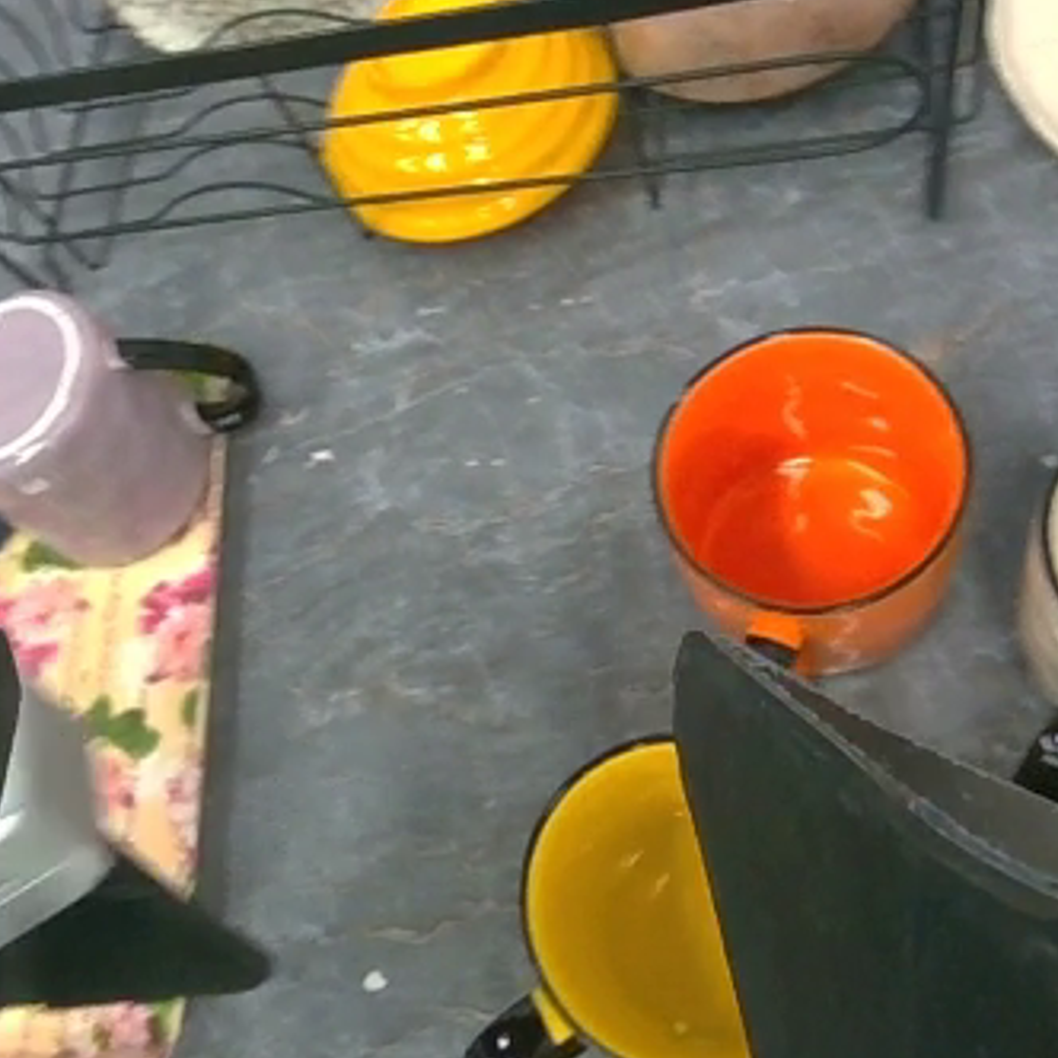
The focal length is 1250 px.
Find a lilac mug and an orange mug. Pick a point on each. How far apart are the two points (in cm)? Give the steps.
Lilac mug: at (55, 422), depth: about 44.5 cm
Orange mug: at (814, 460), depth: about 42.5 cm
Difference in the image plane: about 26.5 cm
Depth difference = 44.5 - 42.5 = 2.0 cm
Straight-line distance = sqrt(difference in the image plane^2 + depth difference^2) = sqrt(26.5^2 + 2.0^2) = 26.6 cm
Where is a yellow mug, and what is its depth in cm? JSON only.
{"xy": [613, 890], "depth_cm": 36.3}
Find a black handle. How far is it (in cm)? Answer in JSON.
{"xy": [231, 412], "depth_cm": 50.7}
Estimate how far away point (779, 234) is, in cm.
48.0
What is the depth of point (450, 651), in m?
0.461
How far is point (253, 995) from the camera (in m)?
0.437
